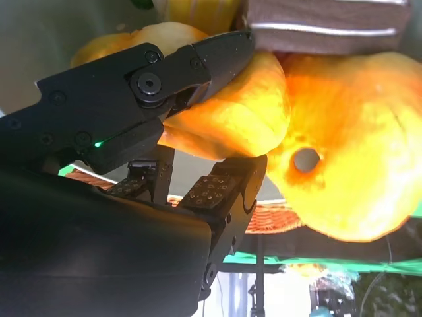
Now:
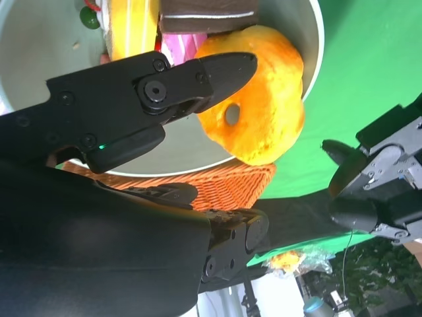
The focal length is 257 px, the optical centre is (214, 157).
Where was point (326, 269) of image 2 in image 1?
[347, 294]
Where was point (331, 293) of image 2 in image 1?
[345, 314]
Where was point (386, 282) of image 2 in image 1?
[404, 309]
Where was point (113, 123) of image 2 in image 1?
on the gripper
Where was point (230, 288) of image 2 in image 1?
[241, 274]
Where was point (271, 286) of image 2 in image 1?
[282, 282]
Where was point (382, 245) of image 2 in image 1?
hidden
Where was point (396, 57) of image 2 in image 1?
out of view
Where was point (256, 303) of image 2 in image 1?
[264, 307]
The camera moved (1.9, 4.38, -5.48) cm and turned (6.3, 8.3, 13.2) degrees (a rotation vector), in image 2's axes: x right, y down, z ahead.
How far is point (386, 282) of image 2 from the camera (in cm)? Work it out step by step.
In image 1: (404, 309)
Lens distortion: small
Corrected for the turn = (404, 309) rotated by (-6.3, -8.3, -13.2) degrees = (391, 289)
Parallax in y = 289 - 282 = 7 px, too small to triangulate
Depth by eye ~ 303.7 cm
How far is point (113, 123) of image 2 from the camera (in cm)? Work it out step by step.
In image 1: it moves with the camera, so can't triangulate
Depth by eye ~ 7.2 cm
